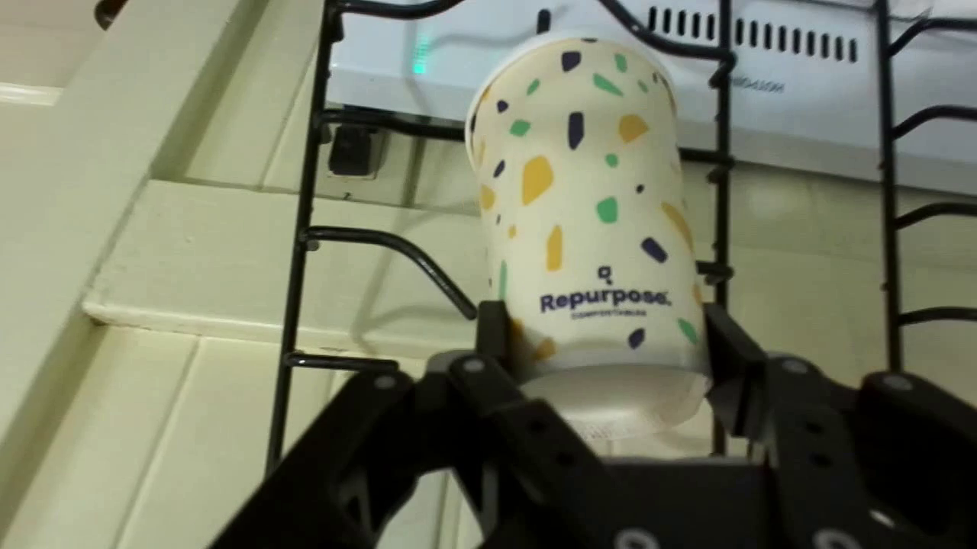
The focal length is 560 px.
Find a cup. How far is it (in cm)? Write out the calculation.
Pixel: (571, 113)
Edges: (558, 31), (612, 439)
Span in the image = √((612 - 558)² + (439 - 31)²) = 412 px
Physical span ≈ 13.1 cm
Depth = focal length · physical span / span in the image = 560 · 13.1 / 412 = 17.8 cm
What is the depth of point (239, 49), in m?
0.474
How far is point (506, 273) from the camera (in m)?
0.162
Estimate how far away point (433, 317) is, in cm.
33.8
